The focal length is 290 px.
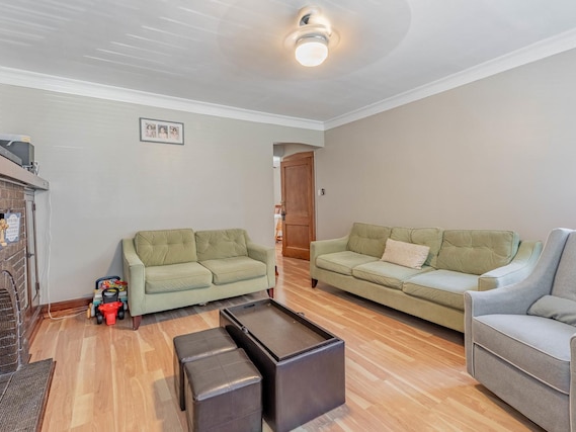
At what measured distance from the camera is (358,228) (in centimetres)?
412

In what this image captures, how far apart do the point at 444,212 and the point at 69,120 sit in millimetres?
4382

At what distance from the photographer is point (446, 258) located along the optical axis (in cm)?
303

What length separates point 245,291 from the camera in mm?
3361

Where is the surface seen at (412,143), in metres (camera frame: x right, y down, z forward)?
(1.60, -0.94, 3.75)

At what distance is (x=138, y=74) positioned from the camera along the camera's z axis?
9.87 feet

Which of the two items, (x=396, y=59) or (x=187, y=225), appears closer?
(x=396, y=59)

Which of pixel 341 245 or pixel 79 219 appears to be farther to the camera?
pixel 341 245

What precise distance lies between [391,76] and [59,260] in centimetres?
414

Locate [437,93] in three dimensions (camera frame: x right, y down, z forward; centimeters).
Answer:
(177, -145, 344)

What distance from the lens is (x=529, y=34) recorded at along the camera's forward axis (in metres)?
2.46

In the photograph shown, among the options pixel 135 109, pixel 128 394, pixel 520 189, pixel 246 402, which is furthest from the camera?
pixel 135 109

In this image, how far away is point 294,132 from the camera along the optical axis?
4.83 metres

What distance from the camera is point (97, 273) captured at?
3333 mm

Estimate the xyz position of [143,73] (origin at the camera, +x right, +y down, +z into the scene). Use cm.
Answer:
(-150, -148, 299)

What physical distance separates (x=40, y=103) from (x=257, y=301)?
307cm

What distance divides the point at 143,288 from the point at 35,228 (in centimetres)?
133

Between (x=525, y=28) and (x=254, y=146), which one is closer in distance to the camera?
(x=525, y=28)

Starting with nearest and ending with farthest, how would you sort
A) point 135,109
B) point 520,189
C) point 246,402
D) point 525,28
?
point 246,402, point 525,28, point 520,189, point 135,109

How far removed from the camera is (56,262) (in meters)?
3.11

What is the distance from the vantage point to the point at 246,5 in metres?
1.96

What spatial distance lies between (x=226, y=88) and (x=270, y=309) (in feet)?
8.51

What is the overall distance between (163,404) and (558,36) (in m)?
4.10
